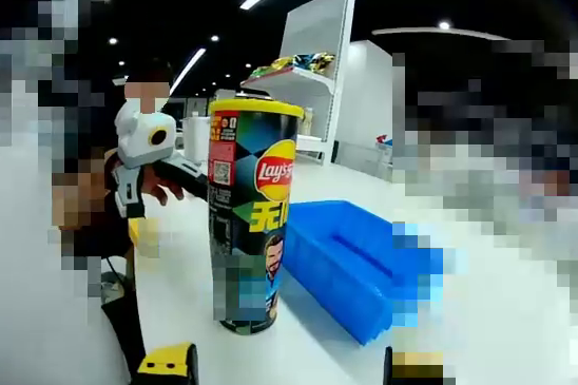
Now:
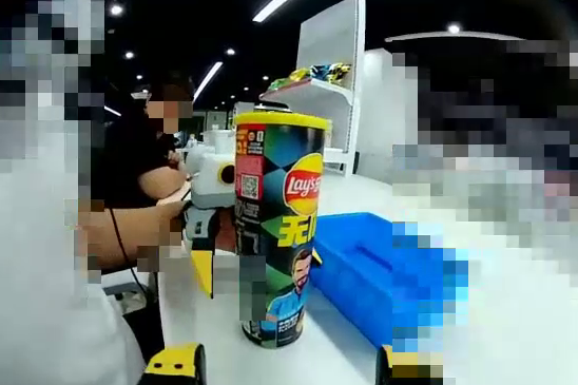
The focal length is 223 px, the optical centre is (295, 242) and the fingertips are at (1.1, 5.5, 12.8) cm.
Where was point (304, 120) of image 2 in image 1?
[278, 107]
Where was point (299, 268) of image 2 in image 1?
[270, 254]
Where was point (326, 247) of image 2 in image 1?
[300, 233]
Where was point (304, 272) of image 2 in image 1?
[276, 258]
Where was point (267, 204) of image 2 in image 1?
[238, 189]
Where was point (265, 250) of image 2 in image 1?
[237, 235]
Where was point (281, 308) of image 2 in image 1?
[254, 294]
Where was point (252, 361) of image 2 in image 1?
[227, 348]
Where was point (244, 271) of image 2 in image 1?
[217, 257]
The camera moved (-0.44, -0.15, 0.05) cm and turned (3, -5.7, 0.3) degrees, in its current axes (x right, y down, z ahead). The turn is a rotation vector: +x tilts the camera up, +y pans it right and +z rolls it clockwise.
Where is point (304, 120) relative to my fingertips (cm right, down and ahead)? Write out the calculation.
Same point in image 1: (278, 107)
Lens distortion: too large to triangulate
Depth by eye ≈ 12.0 cm
Right of the camera ≈ 0.6 cm
Down from the camera ≈ -7.4 cm
From the fingertips = (right, down, depth) - fingertips = (0.6, -7.4, 12.0) - (1.1, 5.5, 12.8) = (-0.5, -12.9, -0.8) cm
Is that point where the fingertips would close? no
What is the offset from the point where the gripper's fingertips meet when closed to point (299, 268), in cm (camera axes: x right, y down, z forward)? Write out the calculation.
Same point in image 1: (270, 254)
Lens distortion: small
Corrected for the turn = (270, 254) rotated by (-3, 5.7, -0.3) degrees = (292, 266)
Shift in x = 292 - 299 = -7 px, too small to triangulate
Depth by eye ≈ 17.0 cm
Right of the camera = (x - centre x) * depth / focal length = (299 - 295) * 17.0 / 223 = 0.3 cm
Down from the camera = (y - centre y) * depth / focal length = (268 - 242) * 17.0 / 223 = 2.0 cm
From the fingertips = (right, down, depth) - fingertips = (0.3, 2.0, 17.0) - (1.1, 5.5, 12.8) = (-0.8, -3.5, 4.2) cm
Is that point where the fingertips would close? no
